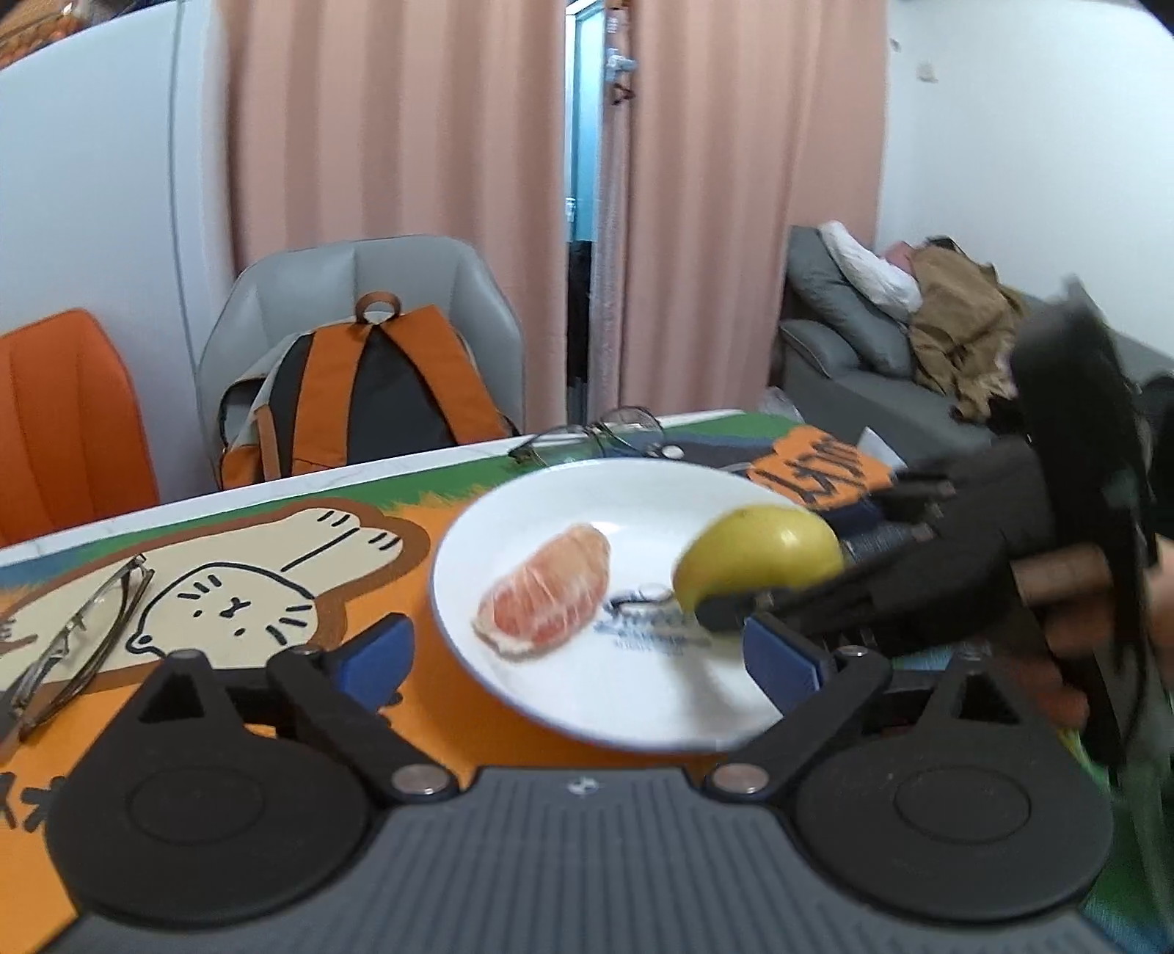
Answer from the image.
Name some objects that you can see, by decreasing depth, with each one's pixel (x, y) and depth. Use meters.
1. gray pillow: [811, 272], 1.854 m
2. gray sofa: [847, 366], 1.804 m
3. white cloth: [883, 283], 1.688 m
4. brown jacket: [963, 332], 1.549 m
5. pink curtain: [753, 120], 1.466 m
6. pink curtain: [349, 119], 1.032 m
7. gray chair: [280, 295], 0.659 m
8. orange black backpack: [382, 382], 0.624 m
9. eyeglasses: [631, 431], 0.453 m
10. white plate: [666, 684], 0.224 m

